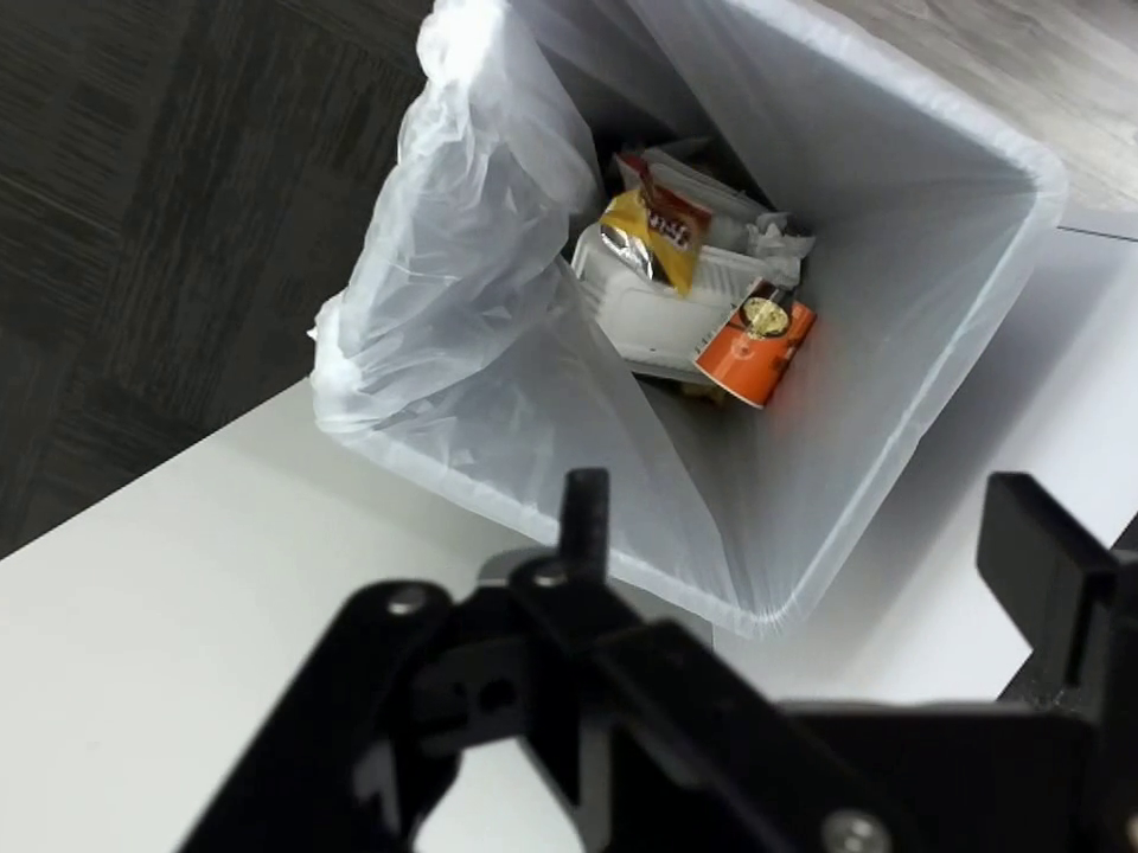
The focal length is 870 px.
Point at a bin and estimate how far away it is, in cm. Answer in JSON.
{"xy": [479, 392], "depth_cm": 61.8}
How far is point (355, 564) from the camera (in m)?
0.864
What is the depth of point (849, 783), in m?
0.074
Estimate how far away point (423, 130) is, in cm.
52.3
